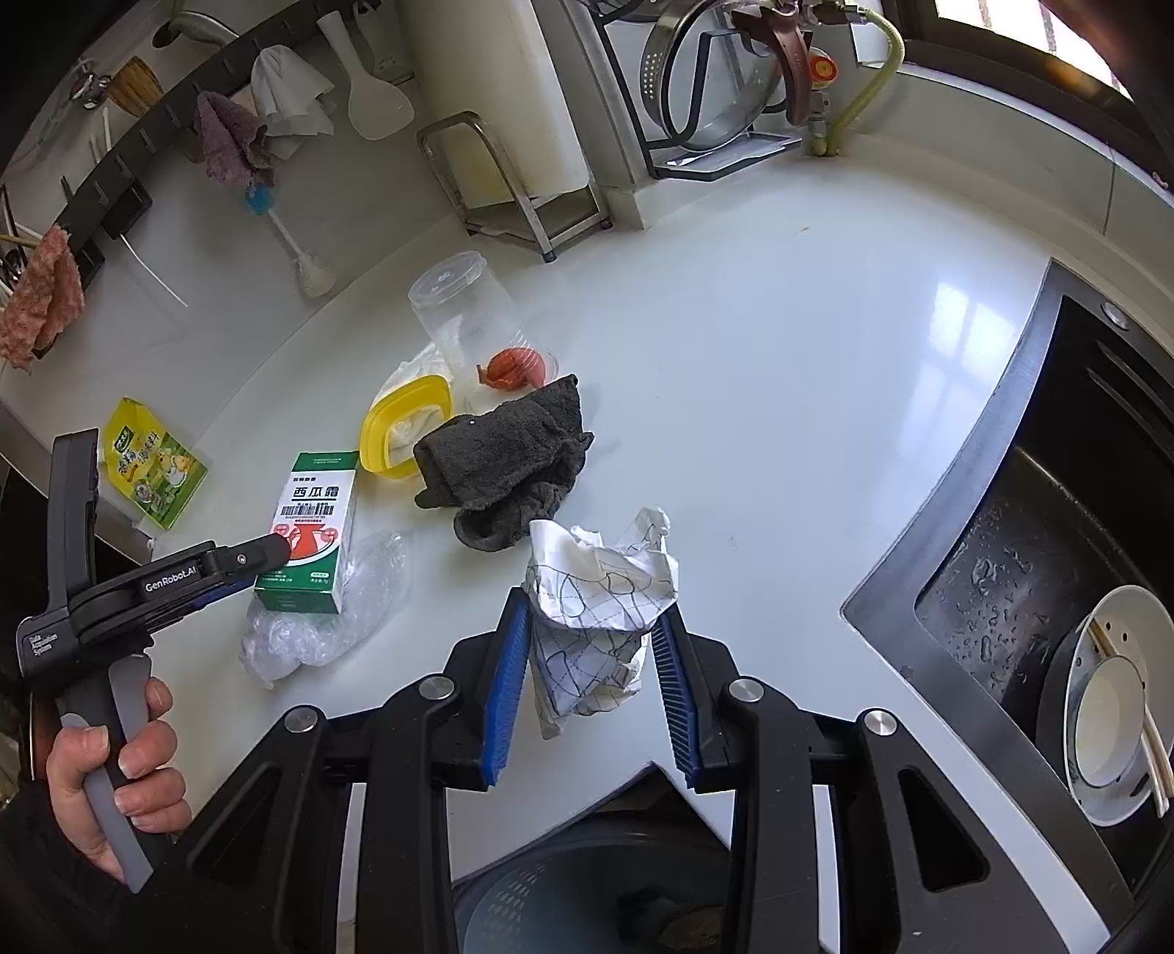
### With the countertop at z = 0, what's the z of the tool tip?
0.060 m

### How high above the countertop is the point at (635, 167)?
0.058 m

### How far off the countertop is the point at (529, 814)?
0.000 m

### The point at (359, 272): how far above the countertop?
0.041 m

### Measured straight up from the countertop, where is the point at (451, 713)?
0.114 m

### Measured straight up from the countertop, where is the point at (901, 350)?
0.000 m

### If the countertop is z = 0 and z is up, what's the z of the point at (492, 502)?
0.016 m

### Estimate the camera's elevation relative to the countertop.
0.183 m

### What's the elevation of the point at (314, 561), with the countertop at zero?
0.035 m

